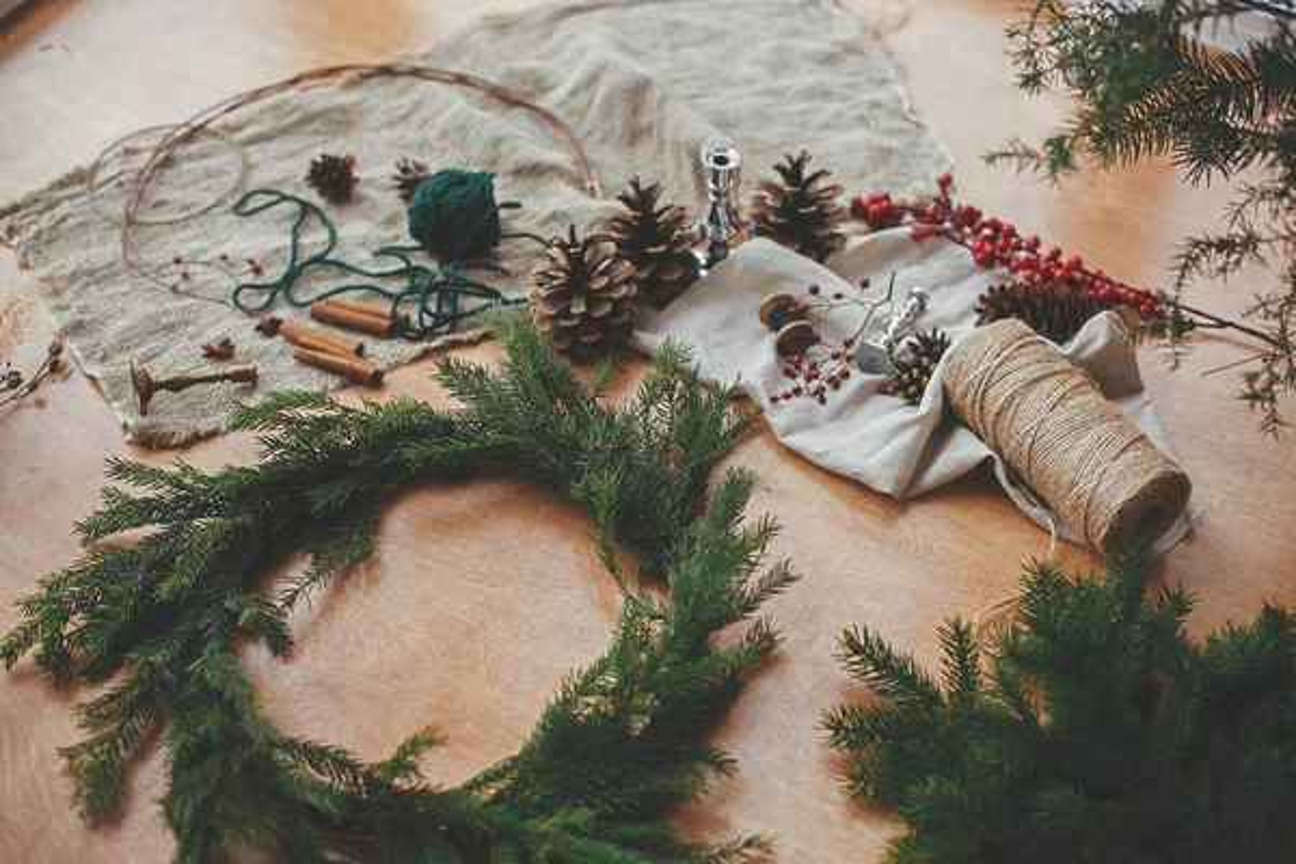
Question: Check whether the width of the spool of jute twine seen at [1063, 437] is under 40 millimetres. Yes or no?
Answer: No

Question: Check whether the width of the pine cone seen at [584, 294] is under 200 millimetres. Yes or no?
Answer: Yes

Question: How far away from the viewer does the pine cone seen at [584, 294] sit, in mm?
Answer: 1130 millimetres

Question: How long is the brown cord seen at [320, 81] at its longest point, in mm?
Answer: 320 millimetres

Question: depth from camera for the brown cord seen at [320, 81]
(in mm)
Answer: 1390 millimetres

